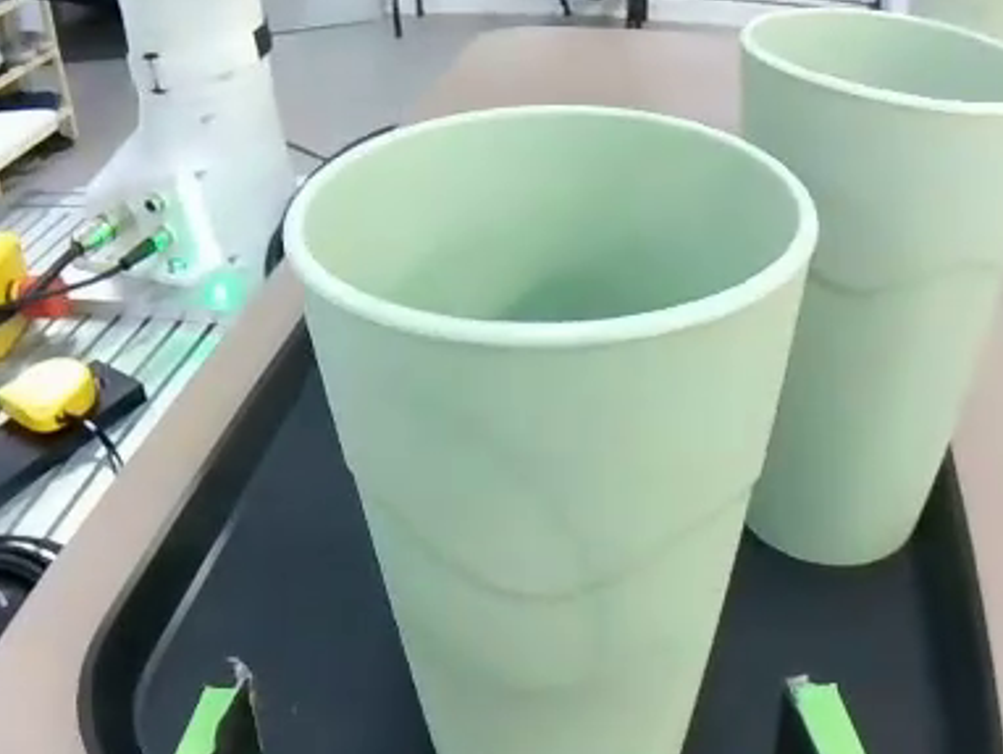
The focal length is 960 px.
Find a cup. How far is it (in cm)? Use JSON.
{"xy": [555, 292], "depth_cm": 20.1}
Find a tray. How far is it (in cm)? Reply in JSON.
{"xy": [263, 579], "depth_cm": 30.8}
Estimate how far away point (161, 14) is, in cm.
60.6
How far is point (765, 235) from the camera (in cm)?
16.2
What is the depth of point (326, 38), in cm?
369.5
